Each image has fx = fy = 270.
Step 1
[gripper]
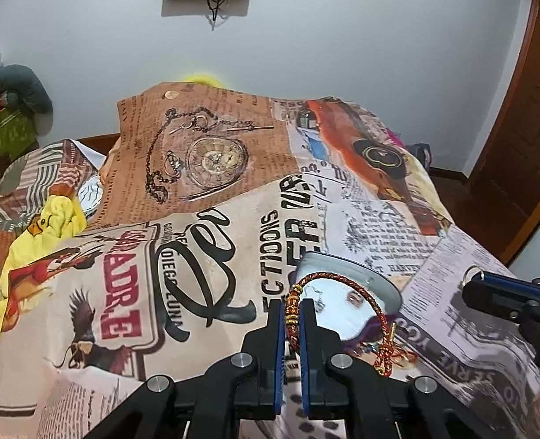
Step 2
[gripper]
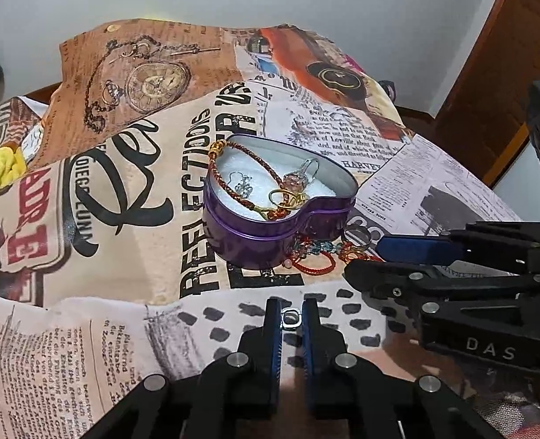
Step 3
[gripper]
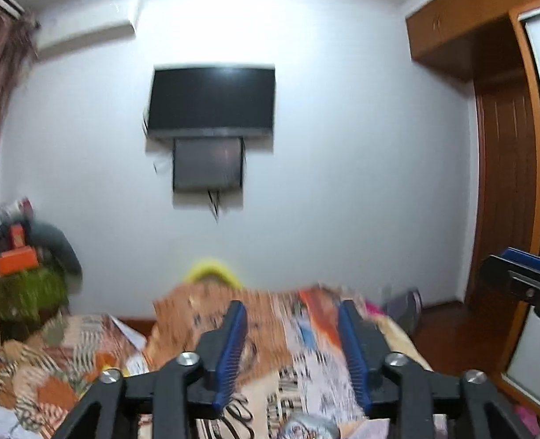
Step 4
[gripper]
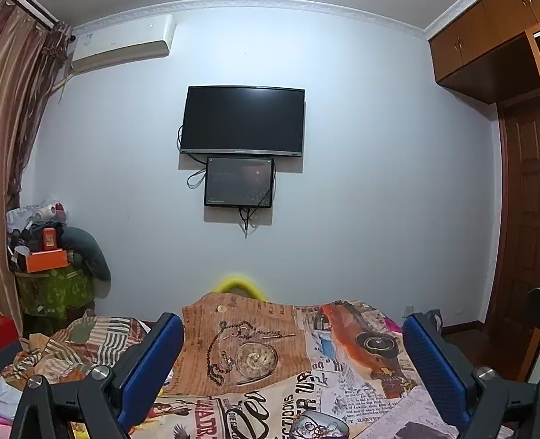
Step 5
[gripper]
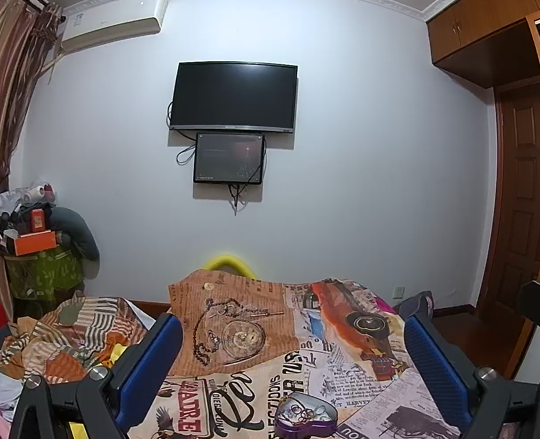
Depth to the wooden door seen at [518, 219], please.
137.9 centimeters.
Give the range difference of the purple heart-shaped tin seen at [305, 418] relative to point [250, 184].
-124.6 centimeters.
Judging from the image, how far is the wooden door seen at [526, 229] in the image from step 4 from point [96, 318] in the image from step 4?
274.4 centimeters.
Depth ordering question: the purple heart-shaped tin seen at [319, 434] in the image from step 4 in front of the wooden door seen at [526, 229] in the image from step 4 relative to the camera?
Yes.
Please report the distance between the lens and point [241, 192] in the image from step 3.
155.6 centimeters.
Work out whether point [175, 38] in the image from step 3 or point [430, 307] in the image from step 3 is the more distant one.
Point [430, 307] in the image from step 3.
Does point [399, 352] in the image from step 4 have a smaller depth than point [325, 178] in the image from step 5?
Yes.
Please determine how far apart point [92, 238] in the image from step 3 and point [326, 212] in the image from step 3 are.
148.6 centimeters.
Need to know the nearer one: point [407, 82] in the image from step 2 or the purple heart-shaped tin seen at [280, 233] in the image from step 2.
The purple heart-shaped tin seen at [280, 233] in the image from step 2.
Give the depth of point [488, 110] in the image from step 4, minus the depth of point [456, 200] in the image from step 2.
144.2 centimeters.
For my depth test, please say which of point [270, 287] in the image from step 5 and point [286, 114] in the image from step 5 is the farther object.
Point [286, 114] in the image from step 5.
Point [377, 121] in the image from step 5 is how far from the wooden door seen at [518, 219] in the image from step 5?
131.0 centimeters.
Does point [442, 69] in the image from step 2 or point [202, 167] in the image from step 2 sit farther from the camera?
Point [442, 69] in the image from step 2.
